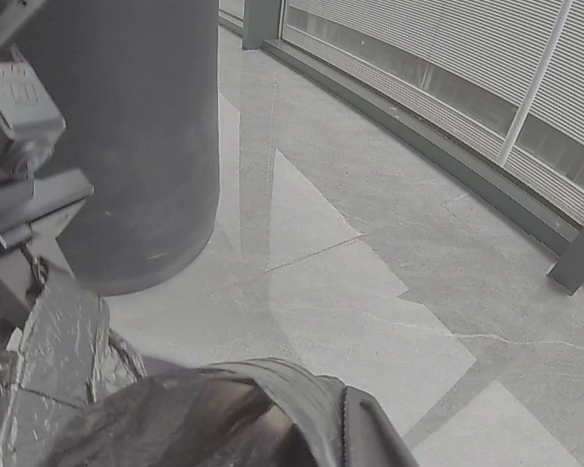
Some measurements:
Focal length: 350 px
the depth at the spot at pixel (x=397, y=21)?
Answer: Approx. 0.861 m
Would the spot at pixel (x=511, y=247) be more than 0.4 m from the camera in this shot? (yes/no)
Answer: Yes
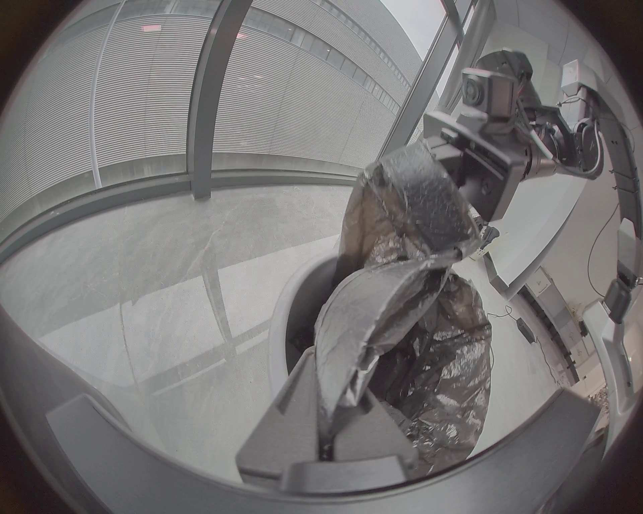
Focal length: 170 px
the depth at the spot at pixel (x=442, y=142)?
Answer: Approx. 0.101 m
Would the spot at pixel (x=389, y=107) be more than 2 m from the camera in this shot? (yes/no)
Answer: No
